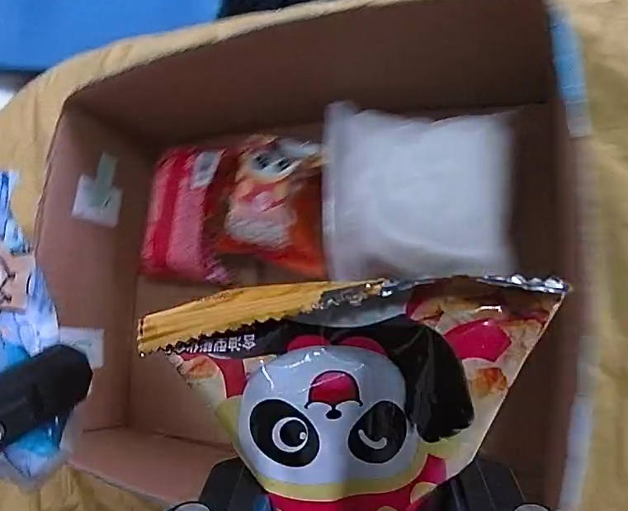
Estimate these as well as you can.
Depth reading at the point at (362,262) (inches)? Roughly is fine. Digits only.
10
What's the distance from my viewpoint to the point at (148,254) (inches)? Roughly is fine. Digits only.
14
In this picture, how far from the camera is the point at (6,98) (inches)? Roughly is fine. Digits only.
23
